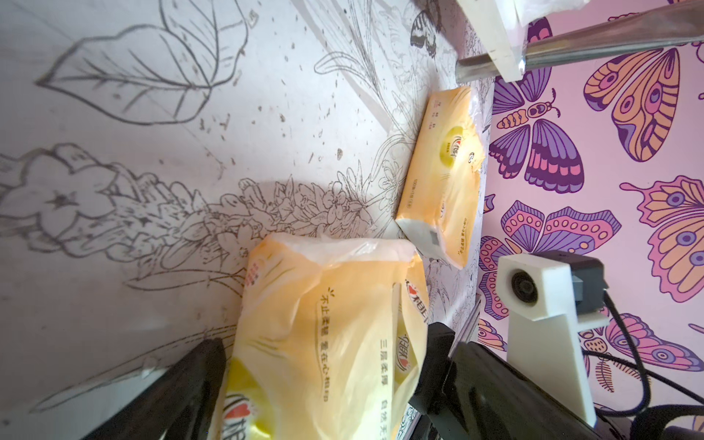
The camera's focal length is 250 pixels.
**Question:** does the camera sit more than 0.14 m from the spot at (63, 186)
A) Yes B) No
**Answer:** B

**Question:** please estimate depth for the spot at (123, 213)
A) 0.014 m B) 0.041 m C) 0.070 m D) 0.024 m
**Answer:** C

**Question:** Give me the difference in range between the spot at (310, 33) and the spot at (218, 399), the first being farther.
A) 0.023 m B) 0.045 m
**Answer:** A

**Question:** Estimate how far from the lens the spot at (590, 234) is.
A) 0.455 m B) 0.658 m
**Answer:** A

